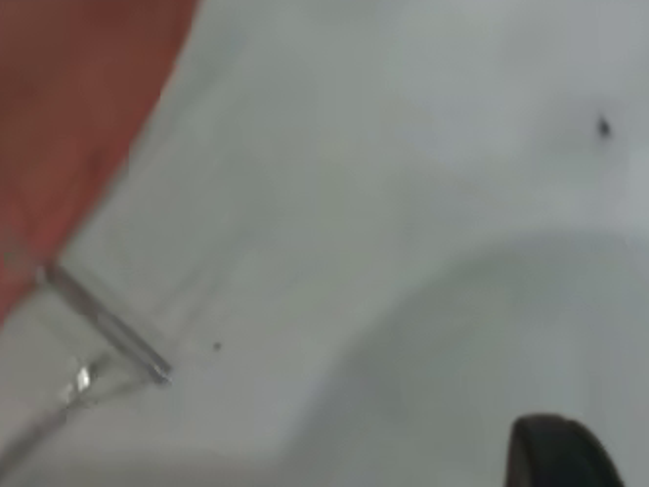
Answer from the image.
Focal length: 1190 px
Operator: What distance separates pixel [485, 433] from the camera? Roughly is fine.
Robot: 13 in.
Operator: What's the z-distance of pixel [327, 257] from the camera? Roughly is fine.
Robot: 13 in.
Operator: Report the depth value at pixel [372, 65]. Roughly is fine.
Robot: 13 in.
